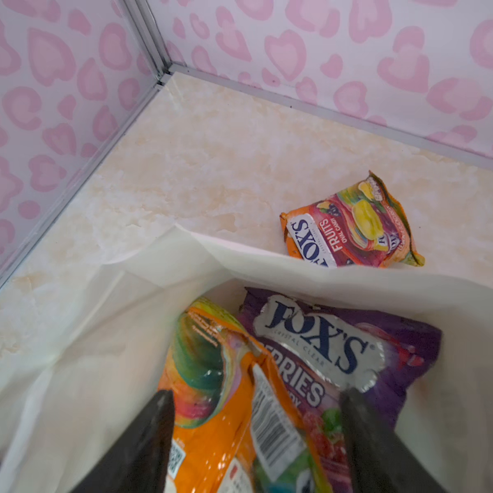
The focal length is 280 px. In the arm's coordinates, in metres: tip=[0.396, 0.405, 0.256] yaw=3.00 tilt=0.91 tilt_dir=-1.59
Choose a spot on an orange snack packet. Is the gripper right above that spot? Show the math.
Orange snack packet: pixel (226, 426)
Going straight down, the gripper lands at: (262, 402)
Error right in the picture ~ -0.020 m
Error up in the picture ~ -0.011 m
Picture right, in the arm's axes = (cos(yaw), sin(yaw)) = (cos(3.00), sin(3.00)) = (-0.990, 0.141)
Picture up, in the arm's axes = (-sin(yaw), cos(yaw)) = (-0.141, -0.990)
Move = error right * picture right + error up * picture up = -0.020 * (-0.990, 0.141) + (-0.011) * (-0.141, -0.990) = (0.021, 0.008) m
Goal = tip + move = (0.396, 0.405) + (0.021, 0.008) = (0.417, 0.413) m
Length of the move = sqrt(0.021**2 + 0.008**2) = 0.022 m
Lined up (within 0.02 m)? 0.022 >= 0.02, so no
